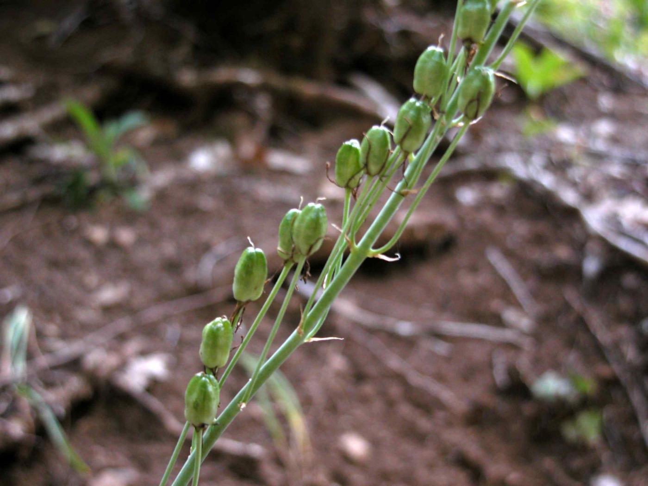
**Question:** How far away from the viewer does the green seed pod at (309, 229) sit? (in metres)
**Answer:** 0.178m.

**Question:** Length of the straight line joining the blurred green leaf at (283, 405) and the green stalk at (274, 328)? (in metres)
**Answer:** 0.219m.

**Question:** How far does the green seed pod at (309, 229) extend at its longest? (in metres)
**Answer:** 0.011m.

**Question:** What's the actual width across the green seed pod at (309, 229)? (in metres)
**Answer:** 0.007m.

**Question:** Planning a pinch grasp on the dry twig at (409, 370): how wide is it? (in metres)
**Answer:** 0.006m.

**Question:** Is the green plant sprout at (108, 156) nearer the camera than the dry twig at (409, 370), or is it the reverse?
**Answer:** The dry twig.

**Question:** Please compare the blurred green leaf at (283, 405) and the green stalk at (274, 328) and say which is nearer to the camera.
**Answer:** The green stalk.

